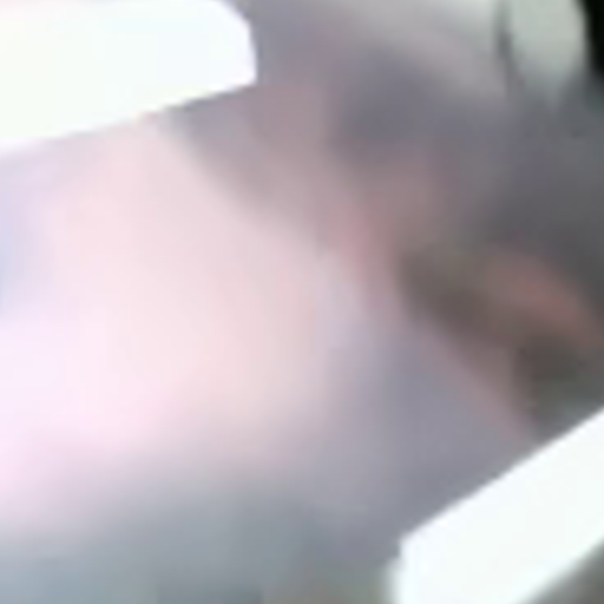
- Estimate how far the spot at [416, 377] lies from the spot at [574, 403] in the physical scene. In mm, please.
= 109
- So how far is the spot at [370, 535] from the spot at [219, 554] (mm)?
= 93
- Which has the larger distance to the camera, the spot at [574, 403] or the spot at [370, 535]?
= spot at [574, 403]
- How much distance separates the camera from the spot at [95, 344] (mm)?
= 831
